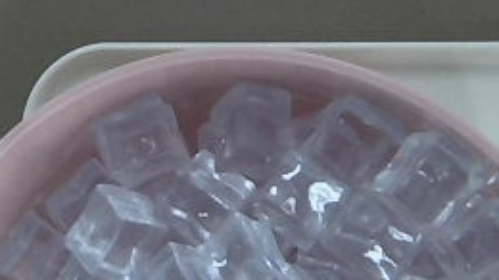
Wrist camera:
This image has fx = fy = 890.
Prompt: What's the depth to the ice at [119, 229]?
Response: approx. 279 mm

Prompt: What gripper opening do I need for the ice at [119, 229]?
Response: approx. 25 mm

